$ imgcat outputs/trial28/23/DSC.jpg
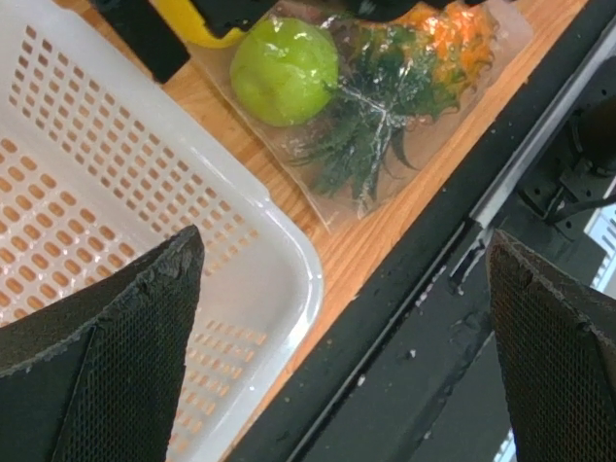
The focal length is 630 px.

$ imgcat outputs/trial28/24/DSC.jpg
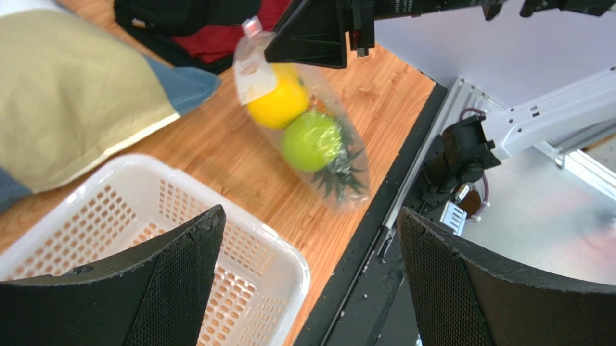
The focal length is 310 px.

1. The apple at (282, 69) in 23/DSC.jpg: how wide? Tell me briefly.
That'd be about 2.7 inches.
